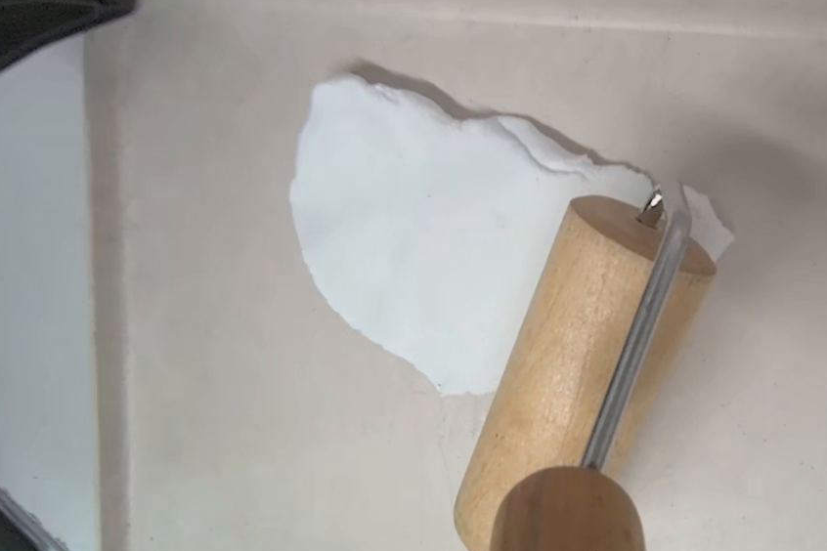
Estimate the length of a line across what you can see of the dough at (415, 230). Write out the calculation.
True size ≈ 9.1 cm
Edges: (348, 323), (500, 116)
Size in the image = sqrt((500 - 348)^2 + (323 - 116)^2) = 257 px
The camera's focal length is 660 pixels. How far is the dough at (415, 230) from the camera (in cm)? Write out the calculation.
Depth = focal length * true size / size in the image = 660 * 9.1 / 257 = 23.4 cm
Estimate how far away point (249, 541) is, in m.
0.286
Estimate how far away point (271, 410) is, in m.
0.269
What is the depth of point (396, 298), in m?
0.236
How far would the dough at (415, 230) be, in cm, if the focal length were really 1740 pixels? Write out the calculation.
Depth = focal length * true size / size in the image = 1740 * 9.1 / 257 = 61.6 cm
